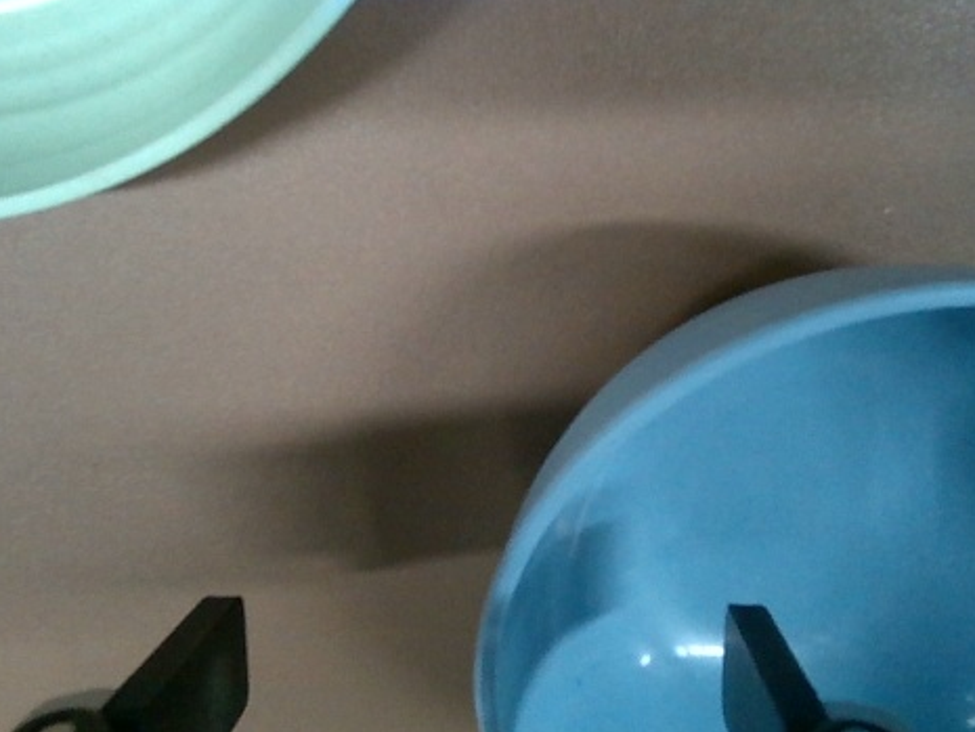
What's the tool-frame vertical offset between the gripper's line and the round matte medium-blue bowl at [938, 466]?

Move 0.036 m up.

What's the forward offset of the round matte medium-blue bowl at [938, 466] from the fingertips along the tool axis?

0.006 m forward.

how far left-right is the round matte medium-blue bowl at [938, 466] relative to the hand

Close to 0.093 m to the right.

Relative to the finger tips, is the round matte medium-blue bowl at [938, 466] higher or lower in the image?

In the image, the round matte medium-blue bowl at [938, 466] appears higher than the finger tips.

